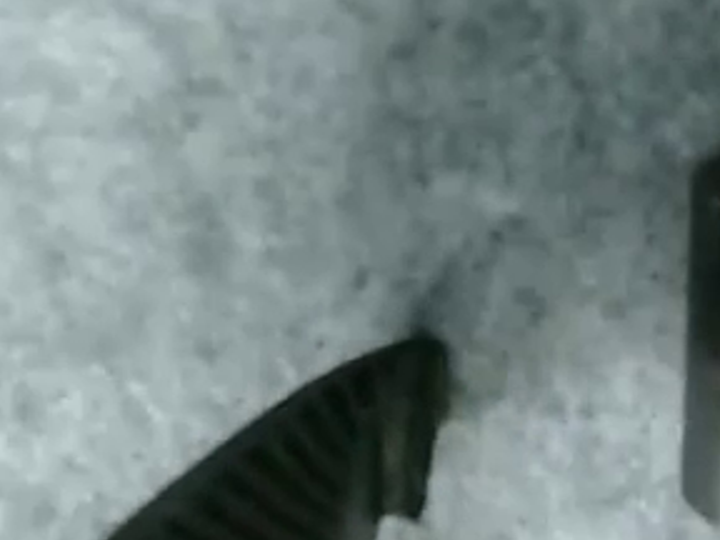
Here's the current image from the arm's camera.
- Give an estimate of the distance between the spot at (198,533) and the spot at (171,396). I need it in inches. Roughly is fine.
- 1 inch
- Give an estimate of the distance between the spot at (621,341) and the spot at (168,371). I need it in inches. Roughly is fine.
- 2 inches
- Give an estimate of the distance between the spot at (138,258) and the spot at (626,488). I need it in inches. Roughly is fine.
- 2 inches
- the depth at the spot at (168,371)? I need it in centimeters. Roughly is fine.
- 12 centimeters
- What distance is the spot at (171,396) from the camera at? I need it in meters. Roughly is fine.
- 0.12 meters
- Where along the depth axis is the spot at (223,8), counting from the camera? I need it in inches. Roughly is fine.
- 4 inches
